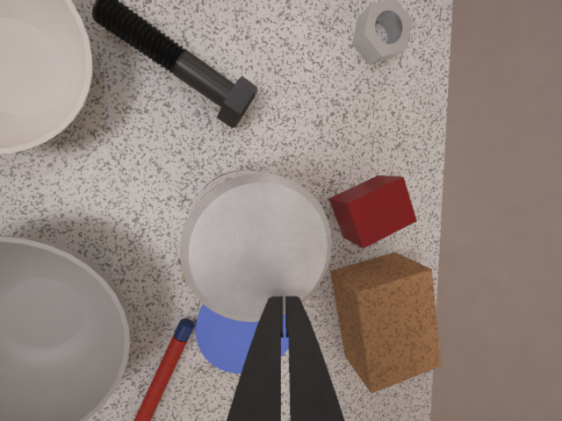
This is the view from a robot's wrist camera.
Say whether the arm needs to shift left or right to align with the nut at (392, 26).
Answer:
right
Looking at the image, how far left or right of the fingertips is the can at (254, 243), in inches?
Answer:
left: 0.5in
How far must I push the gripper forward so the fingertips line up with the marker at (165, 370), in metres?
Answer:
0.027m
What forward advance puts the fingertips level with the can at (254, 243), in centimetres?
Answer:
1.4cm
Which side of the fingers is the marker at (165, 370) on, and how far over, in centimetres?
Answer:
left: 9.4cm
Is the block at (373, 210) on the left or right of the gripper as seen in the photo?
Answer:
right
